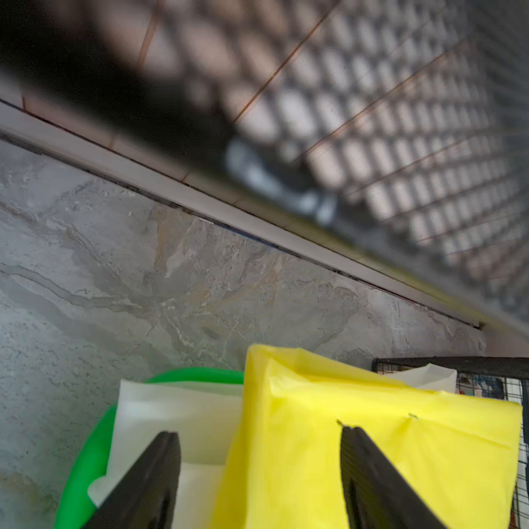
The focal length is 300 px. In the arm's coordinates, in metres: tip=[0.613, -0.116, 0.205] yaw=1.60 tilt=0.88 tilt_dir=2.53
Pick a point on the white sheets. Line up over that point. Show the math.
White sheets: pixel (174, 411)
Where the gripper would land: (181, 397)
Error right in the picture ~ -0.003 m
Error up in the picture ~ -0.006 m
Picture right, in the arm's axes = (cos(yaw), sin(yaw)) = (cos(1.60), sin(1.60)) = (-0.029, 1.000)
Picture up, in the arm's axes = (-sin(yaw), cos(yaw)) = (-1.000, -0.029)
Move = error right * picture right + error up * picture up = -0.003 * (-0.029, 1.000) + (-0.006) * (-1.000, -0.029) = (0.006, -0.003) m
New position = tip + move = (0.613, -0.116) + (0.006, -0.003) = (0.619, -0.119) m
Distance to move = sqrt(0.006**2 + (-0.003)**2) = 0.007 m
Lined up already (within 0.02 m)? 0.007 < 0.02, so yes
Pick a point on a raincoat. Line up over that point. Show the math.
Raincoat: pixel (435, 467)
Where the gripper would land: (181, 397)
Error right in the picture ~ 0.164 m
Error up in the picture ~ -0.055 m
Picture right, in the arm's axes = (cos(yaw), sin(yaw)) = (cos(1.60), sin(1.60)) = (-0.029, 1.000)
Picture up, in the arm's axes = (-sin(yaw), cos(yaw)) = (-1.000, -0.029)
Move = error right * picture right + error up * picture up = 0.164 * (-0.029, 1.000) + (-0.055) * (-1.000, -0.029) = (0.050, 0.166) m
New position = tip + move = (0.613, -0.116) + (0.050, 0.166) = (0.663, 0.050) m
Distance to move = sqrt(0.050**2 + 0.166**2) = 0.173 m
Lined up already (within 0.02 m)? 0.173 >= 0.02, so no
